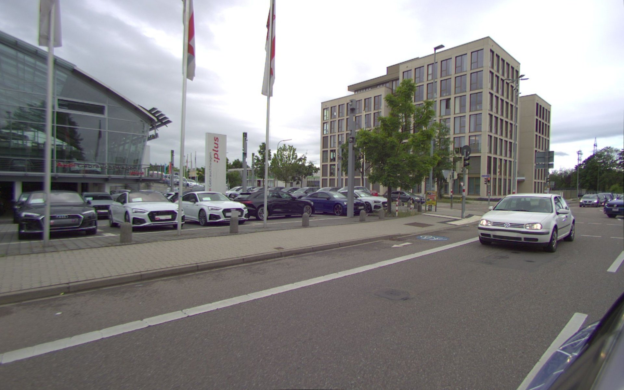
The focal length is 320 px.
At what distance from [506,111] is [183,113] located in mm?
65306

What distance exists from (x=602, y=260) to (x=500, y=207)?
9.31ft

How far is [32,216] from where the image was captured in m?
8.82

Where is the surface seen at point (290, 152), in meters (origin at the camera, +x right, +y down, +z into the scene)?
(-2.33, -4.91, 42.10)

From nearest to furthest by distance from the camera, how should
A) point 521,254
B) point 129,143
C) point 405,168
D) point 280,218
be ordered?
point 521,254 → point 280,218 → point 405,168 → point 129,143

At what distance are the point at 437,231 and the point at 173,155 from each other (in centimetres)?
3306

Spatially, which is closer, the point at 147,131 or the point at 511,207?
the point at 511,207

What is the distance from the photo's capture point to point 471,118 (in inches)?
2203

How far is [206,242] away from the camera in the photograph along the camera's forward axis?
819 cm

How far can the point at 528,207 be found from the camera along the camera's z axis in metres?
10.0

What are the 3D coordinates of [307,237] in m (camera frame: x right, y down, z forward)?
(0.01, 1.30, 9.42)

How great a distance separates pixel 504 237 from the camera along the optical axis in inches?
328

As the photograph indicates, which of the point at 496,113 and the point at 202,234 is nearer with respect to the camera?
the point at 202,234

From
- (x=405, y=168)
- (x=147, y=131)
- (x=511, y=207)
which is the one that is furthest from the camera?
(x=147, y=131)

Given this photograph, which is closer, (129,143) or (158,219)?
(158,219)

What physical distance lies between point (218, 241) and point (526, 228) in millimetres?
7716

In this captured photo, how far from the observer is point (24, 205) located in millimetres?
9391

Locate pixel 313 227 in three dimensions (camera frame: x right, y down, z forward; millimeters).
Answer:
(216, 1231, 11491)

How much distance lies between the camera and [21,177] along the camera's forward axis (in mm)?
20933

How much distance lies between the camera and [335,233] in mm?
10232

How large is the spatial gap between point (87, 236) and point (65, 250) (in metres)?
3.21

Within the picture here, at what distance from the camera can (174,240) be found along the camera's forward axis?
825 centimetres

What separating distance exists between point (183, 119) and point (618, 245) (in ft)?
41.2
